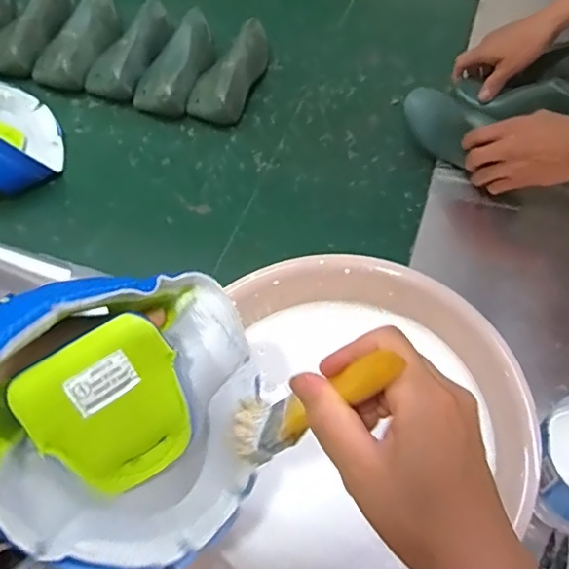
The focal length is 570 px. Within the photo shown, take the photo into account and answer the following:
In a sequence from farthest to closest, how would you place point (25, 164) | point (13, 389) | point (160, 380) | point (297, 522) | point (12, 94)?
point (12, 94) → point (25, 164) → point (297, 522) → point (160, 380) → point (13, 389)

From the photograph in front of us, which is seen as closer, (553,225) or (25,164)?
(553,225)

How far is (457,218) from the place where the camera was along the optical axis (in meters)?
0.725

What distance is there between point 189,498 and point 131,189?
519mm

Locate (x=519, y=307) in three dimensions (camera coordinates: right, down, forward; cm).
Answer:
(27.5, 2.7, 64.8)

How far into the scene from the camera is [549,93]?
0.732m

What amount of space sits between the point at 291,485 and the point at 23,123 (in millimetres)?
667

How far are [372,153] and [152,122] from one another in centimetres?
33.5

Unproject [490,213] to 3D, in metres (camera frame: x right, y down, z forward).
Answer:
(0.266, -0.091, 0.721)

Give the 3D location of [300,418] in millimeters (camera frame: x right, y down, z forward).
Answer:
(10, 77, 325)

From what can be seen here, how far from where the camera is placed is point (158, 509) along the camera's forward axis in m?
0.367

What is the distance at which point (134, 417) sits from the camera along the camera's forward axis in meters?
0.324

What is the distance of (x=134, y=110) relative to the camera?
0.898 meters

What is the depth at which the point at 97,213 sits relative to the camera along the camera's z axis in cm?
77.1

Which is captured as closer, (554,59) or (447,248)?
(447,248)

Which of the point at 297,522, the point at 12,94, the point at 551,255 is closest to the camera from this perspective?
the point at 297,522

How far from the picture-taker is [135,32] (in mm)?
902

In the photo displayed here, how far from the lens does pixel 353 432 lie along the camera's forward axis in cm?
27.0

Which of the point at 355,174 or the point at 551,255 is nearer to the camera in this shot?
the point at 551,255

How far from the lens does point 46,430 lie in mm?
300

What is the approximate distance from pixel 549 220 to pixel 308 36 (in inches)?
20.93

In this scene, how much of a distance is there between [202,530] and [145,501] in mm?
40

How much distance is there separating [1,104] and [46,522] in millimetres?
725
